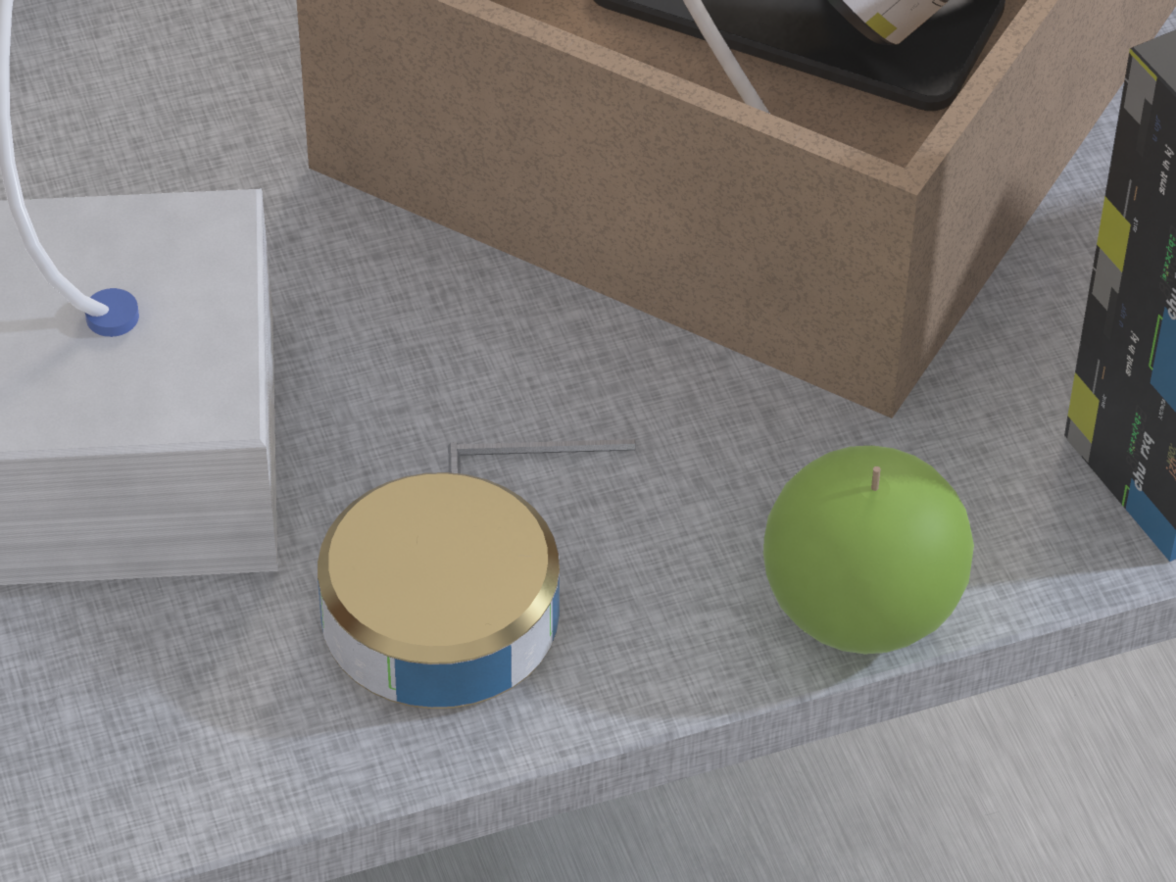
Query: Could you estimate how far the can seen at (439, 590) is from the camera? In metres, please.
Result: 1.25 m
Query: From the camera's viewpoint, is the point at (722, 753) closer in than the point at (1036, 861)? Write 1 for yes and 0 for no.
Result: 1
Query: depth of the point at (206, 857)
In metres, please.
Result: 1.22 m
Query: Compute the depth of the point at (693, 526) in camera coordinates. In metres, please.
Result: 1.31 m
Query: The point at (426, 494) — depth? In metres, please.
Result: 1.27 m
